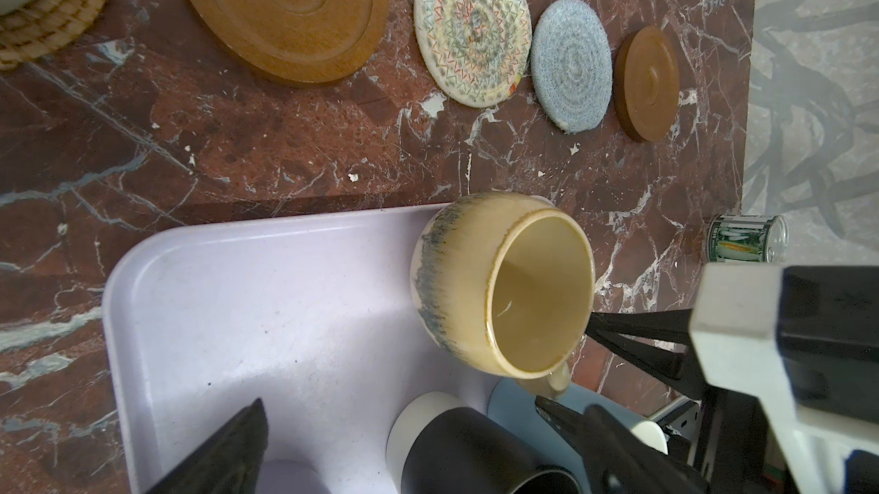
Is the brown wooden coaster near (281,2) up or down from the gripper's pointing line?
up
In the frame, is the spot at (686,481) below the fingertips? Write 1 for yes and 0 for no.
1
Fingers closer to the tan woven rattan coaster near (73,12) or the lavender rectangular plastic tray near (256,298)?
the lavender rectangular plastic tray
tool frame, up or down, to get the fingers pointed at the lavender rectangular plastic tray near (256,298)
down
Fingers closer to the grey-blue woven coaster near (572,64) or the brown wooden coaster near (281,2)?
the brown wooden coaster
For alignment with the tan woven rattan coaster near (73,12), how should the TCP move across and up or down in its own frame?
left by 14.9 cm and up by 10.2 cm
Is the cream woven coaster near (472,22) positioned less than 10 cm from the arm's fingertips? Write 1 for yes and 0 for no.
0
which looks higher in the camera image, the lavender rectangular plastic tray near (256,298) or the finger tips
the lavender rectangular plastic tray near (256,298)
